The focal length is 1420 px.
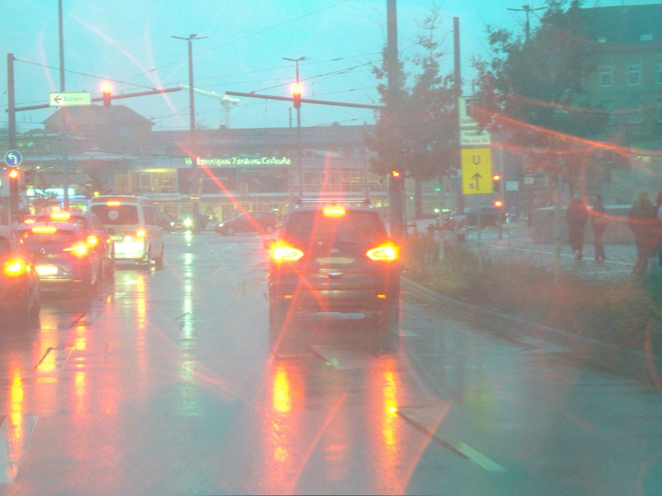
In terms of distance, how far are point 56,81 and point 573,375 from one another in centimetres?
2914

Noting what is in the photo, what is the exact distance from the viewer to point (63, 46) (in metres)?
50.4

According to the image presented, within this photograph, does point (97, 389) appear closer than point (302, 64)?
No

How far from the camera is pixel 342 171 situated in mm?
26973

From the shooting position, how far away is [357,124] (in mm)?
27058

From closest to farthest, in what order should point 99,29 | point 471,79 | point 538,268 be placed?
point 538,268 → point 471,79 → point 99,29

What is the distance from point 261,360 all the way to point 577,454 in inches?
376

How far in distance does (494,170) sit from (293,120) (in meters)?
3.93

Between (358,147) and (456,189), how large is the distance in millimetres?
2039

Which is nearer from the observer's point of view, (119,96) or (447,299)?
(447,299)

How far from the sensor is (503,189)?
26909 millimetres

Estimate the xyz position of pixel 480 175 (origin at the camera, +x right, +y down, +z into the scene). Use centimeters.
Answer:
(283, -135, 2685)

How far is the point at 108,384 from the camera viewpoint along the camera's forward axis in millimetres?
51302

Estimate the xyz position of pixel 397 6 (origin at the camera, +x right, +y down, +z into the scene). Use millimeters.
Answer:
(1251, -4510, 26651)

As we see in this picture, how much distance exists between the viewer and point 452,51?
26773 millimetres

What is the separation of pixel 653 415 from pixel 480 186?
208 inches

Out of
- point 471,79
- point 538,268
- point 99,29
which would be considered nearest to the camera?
point 538,268

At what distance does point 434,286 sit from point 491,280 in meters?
2.75

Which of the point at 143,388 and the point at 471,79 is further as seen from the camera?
the point at 143,388

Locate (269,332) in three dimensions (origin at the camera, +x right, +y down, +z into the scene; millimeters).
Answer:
(-819, 1128, 18994)

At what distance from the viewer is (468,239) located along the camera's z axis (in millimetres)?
26924

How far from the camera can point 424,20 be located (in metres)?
26.7

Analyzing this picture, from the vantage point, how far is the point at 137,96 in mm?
50971
